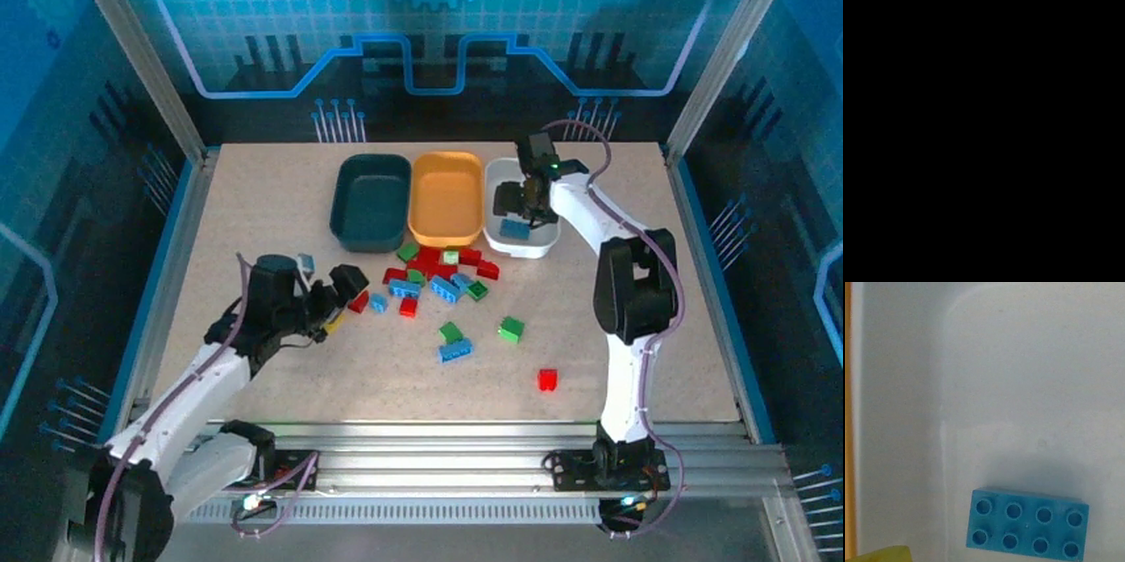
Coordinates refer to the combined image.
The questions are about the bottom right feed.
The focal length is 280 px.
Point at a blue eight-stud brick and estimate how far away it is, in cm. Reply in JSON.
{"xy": [1029, 533], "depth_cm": 15.2}
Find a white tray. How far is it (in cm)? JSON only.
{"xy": [1037, 389], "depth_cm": 17.2}
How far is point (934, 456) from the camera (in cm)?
17.6
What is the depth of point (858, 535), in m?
0.117
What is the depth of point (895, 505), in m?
0.141
